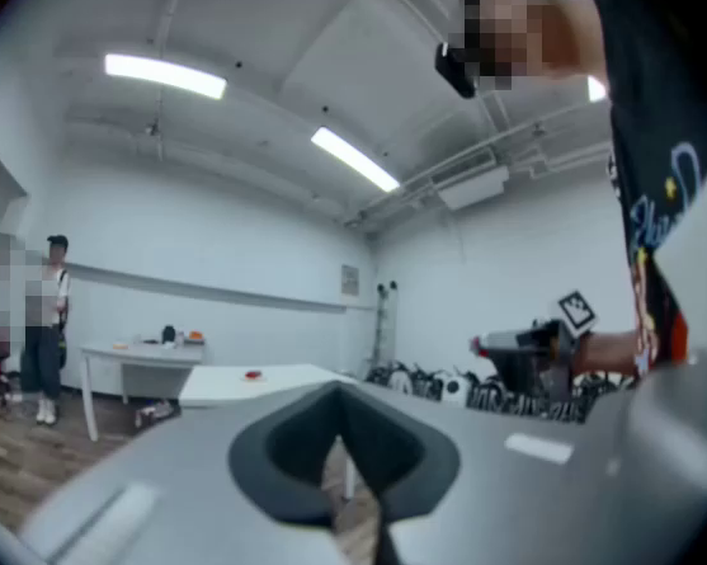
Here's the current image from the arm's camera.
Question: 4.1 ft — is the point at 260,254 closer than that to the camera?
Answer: nope

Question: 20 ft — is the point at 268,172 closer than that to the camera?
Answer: yep

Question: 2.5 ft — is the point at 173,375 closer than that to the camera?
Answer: nope

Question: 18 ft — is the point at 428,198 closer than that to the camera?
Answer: yep

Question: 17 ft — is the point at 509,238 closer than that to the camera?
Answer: yep

